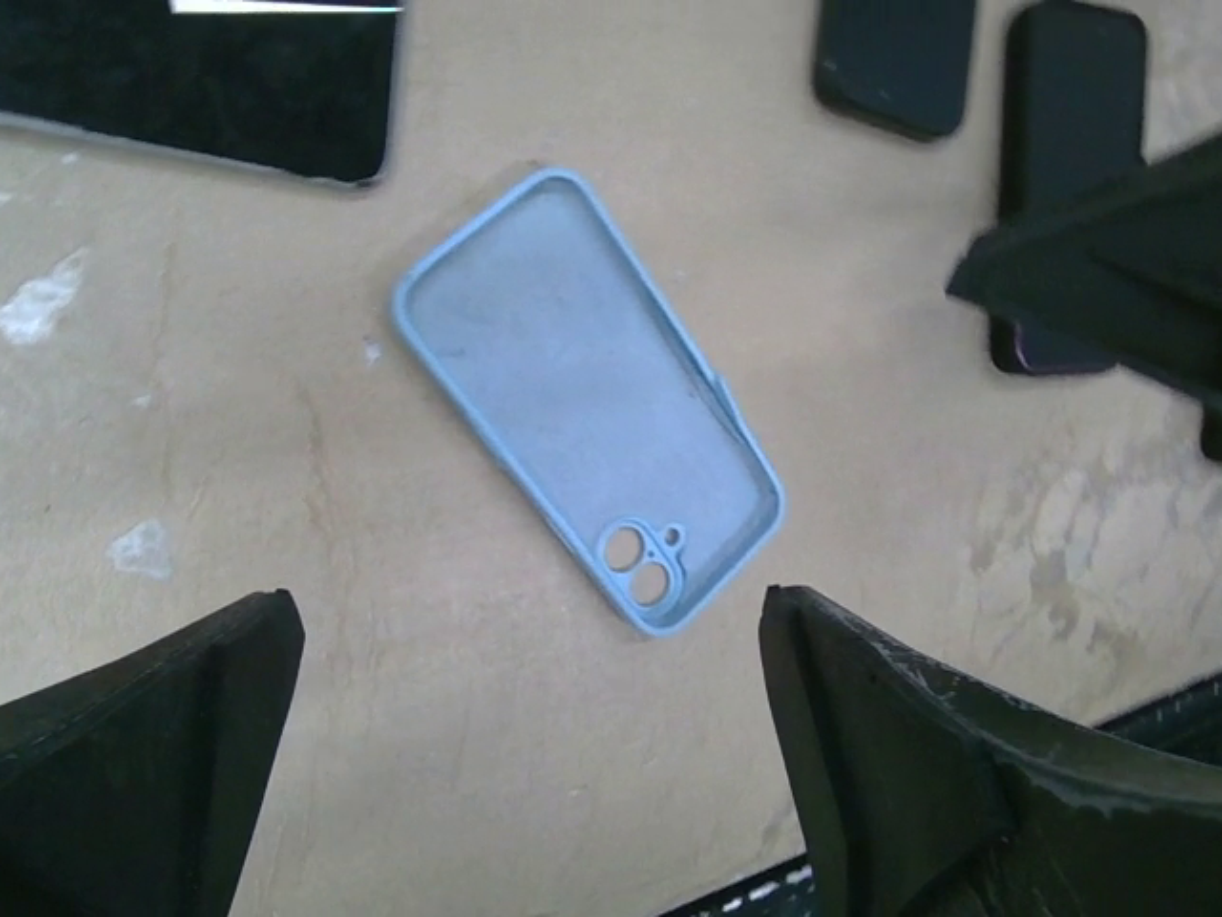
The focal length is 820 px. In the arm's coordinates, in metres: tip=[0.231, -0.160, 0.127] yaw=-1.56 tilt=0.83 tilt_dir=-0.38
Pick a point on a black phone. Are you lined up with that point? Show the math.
Black phone: at (896, 58)
Going straight down, the gripper lands at: (402, 518)
Error right in the image: about 0.179 m
Error up in the image: about 0.162 m
Image right, in the arm's axes = (cos(yaw), sin(yaw)) = (cos(-1.56), sin(-1.56)) = (0.011, -1.000)
Image up, in the arm's axes = (-sin(yaw), cos(yaw)) = (1.000, 0.011)
Move = error right * image right + error up * image up = 0.179 * (0.011, -1.000) + 0.162 * (1.000, 0.011) = (0.164, -0.177) m
Goal = tip + move = (0.231, -0.160) + (0.164, -0.177) = (0.395, -0.337) m
Length of the move = sqrt(0.164^2 + (-0.177)^2) = 0.241 m
Lined up (within 0.02 m)? 0.241 >= 0.02, so no
